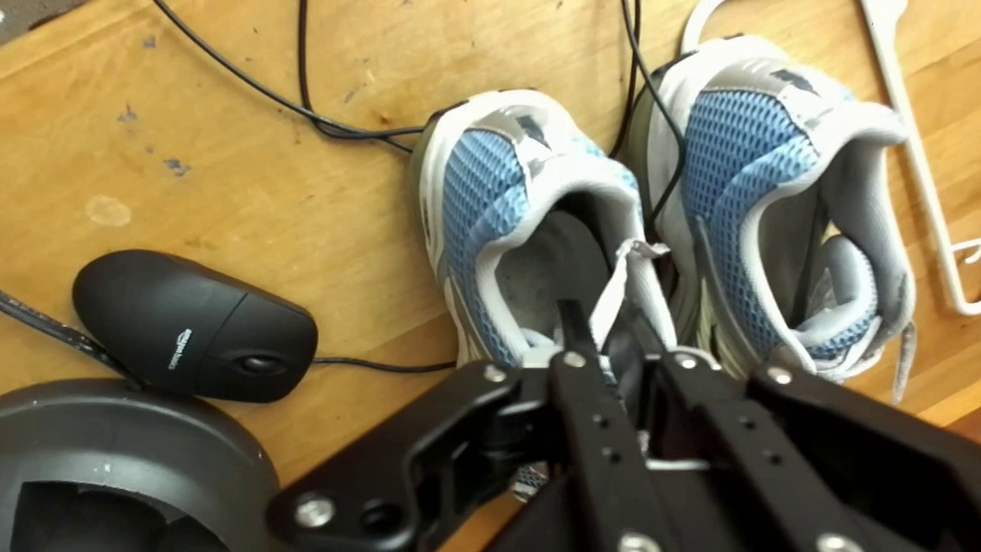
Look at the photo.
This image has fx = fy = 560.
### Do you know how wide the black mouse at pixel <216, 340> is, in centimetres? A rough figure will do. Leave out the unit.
6

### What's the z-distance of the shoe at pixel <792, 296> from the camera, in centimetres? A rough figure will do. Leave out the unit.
31

